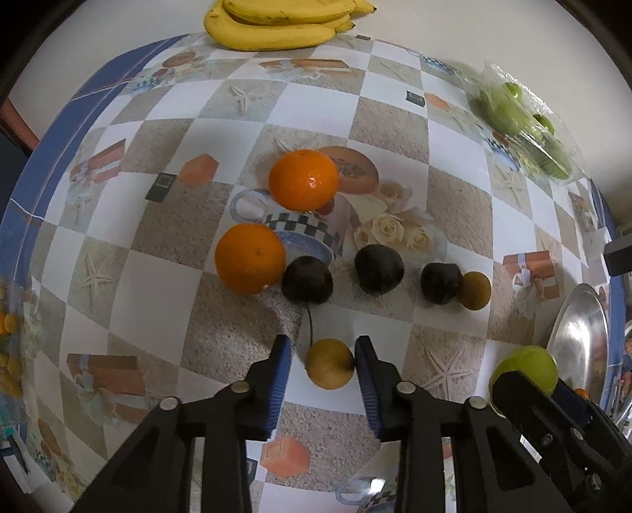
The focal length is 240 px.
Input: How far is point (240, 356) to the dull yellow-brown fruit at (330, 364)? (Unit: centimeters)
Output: 5.3
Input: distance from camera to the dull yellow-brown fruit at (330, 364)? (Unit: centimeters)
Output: 11.4
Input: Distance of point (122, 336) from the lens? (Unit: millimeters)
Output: 121
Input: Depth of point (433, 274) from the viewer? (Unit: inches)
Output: 5.2
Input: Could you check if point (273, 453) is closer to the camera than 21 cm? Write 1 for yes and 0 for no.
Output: 1
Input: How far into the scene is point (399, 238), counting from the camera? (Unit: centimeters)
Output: 15.2
